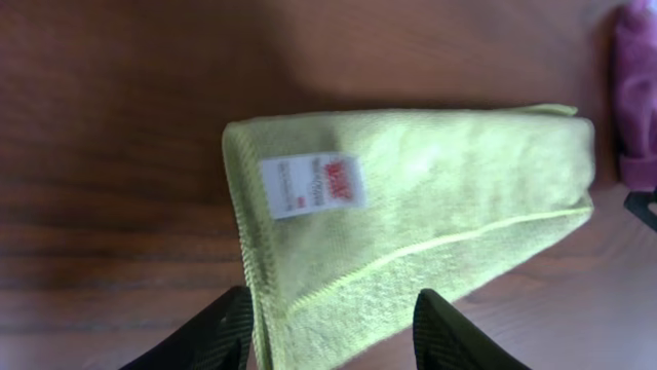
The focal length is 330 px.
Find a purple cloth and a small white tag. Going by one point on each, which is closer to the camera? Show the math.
Purple cloth: at (634, 94), depth: about 38.0 cm
Small white tag: at (313, 181), depth: about 12.7 cm
Compare the depths: 12.7 < 38.0
Answer: small white tag
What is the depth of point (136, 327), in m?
0.118
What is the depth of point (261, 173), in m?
0.117
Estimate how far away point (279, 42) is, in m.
0.152
